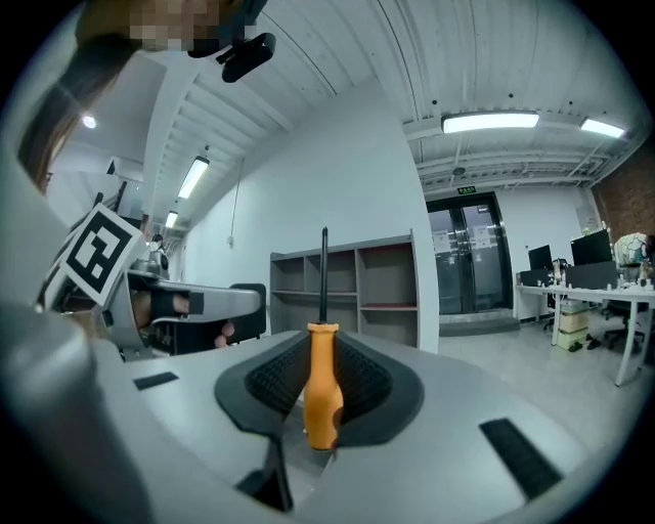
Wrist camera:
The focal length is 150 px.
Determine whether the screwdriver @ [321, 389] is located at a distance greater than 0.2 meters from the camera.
no
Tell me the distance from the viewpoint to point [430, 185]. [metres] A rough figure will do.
roughly 2.5 meters
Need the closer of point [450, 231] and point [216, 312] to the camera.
point [216, 312]
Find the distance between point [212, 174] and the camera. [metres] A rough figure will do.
roughly 2.1 meters
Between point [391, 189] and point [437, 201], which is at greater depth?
point [437, 201]
